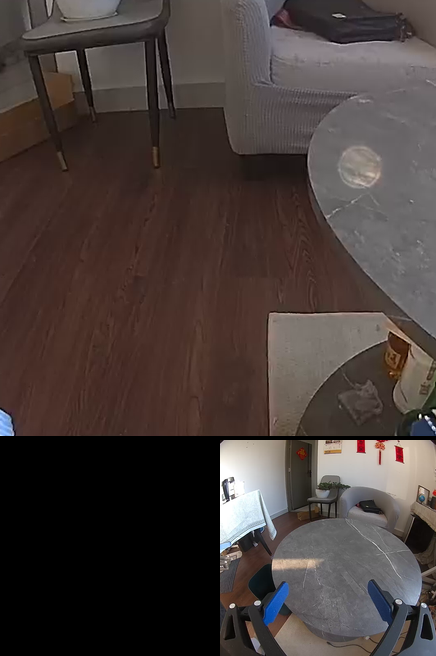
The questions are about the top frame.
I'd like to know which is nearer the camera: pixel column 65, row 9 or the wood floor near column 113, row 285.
The wood floor near column 113, row 285
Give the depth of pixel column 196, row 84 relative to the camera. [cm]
181.1cm
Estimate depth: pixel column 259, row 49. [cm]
111.4cm
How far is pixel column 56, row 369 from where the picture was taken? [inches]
33.5in
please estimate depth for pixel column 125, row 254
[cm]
113.3cm
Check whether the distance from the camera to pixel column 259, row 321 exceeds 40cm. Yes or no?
Yes
